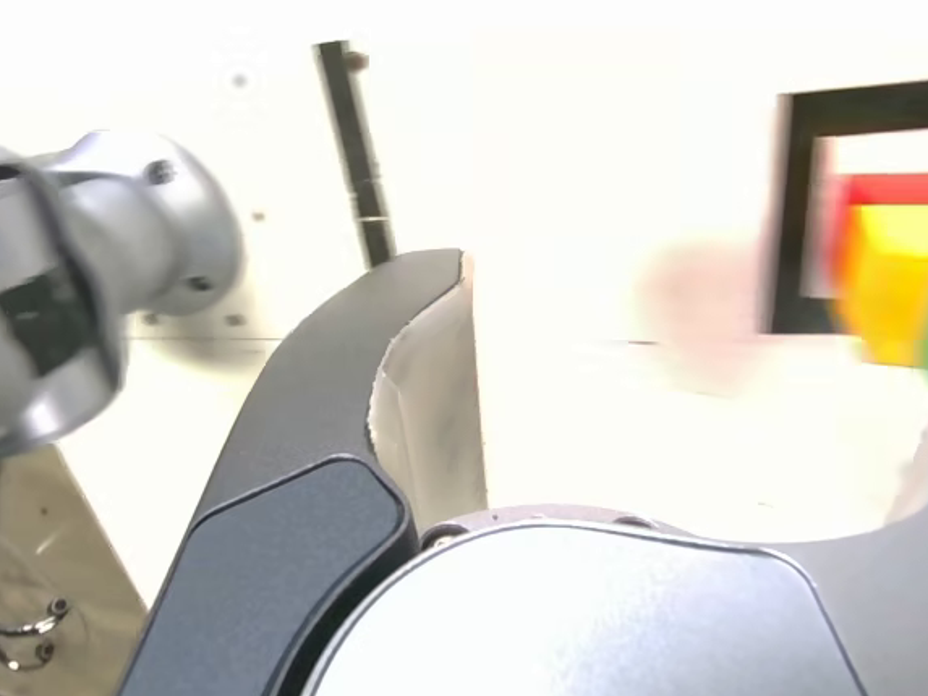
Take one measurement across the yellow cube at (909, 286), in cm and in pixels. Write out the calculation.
True size ≈ 5.3 cm
Endpoints: (896, 364), (924, 206)
Size in the image = √((924 − 896)² + (364 − 206)²) = 160 px
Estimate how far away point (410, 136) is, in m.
0.285
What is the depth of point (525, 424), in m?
0.348
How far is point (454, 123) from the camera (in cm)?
27.8
